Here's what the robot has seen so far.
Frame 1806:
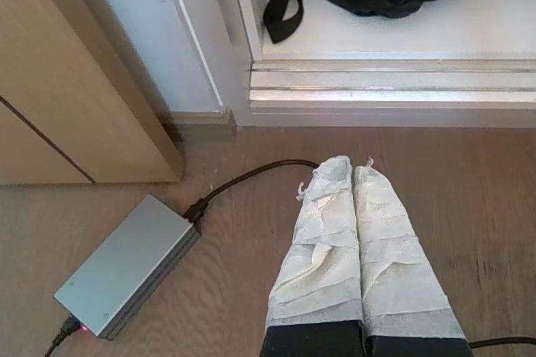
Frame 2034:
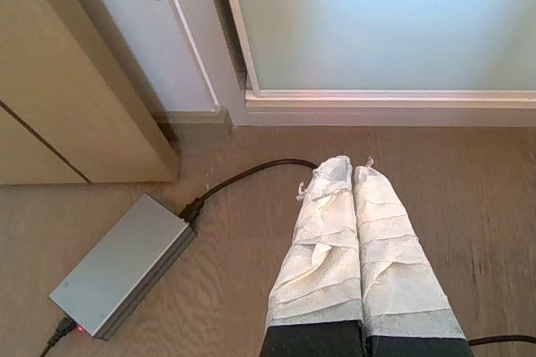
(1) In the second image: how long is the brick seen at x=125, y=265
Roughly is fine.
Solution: 22 cm
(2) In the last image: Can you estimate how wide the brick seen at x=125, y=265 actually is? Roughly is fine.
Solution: 12 cm
